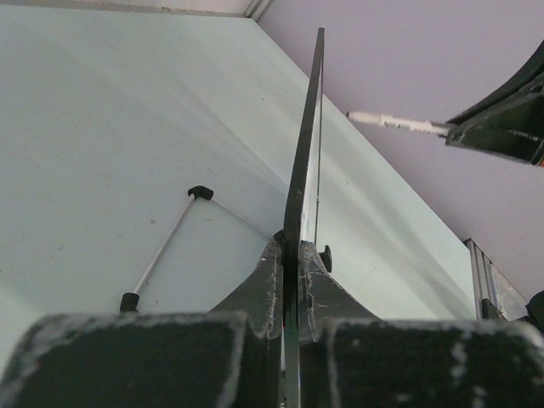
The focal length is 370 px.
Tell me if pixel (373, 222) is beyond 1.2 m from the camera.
no
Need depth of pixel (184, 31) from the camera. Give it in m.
0.560
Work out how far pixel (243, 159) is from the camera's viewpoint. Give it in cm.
45.4
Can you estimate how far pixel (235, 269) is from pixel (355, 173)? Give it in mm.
378
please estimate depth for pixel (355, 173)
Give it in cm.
65.0
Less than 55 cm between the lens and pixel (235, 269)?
yes
